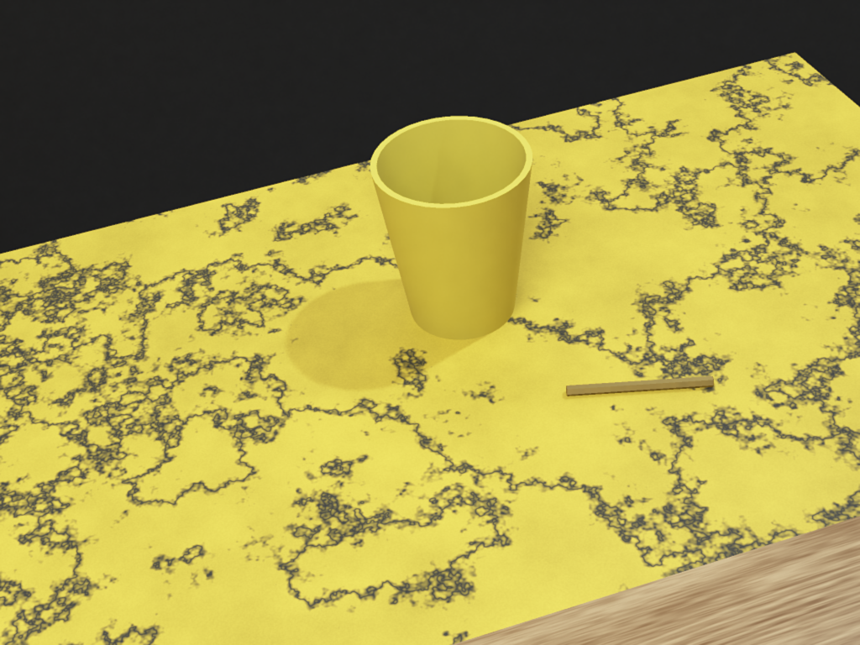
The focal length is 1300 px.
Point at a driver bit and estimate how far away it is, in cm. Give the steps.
Location: (640, 385)
Opposite edges: (566, 390), (713, 381)
Size in the image = √((713 - 566)² + (390 - 381)²) = 147 px
Actual size ≈ 6.8 cm
Distance from the camera = focal length × actual size / size in the image = 1300 × 6.8 / 147 = 60.1 cm
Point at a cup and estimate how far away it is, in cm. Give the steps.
Location: (461, 239)
Opposite edges: (438, 118), (499, 328)
Size in the image = √((499 - 438)² + (328 - 118)²) = 219 px
Actual size ≈ 10.6 cm
Distance from the camera = focal length × actual size / size in the image = 1300 × 10.6 / 219 = 62.9 cm
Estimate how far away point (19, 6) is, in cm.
305.8
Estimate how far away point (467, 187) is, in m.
0.648
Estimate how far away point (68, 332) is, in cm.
66.8
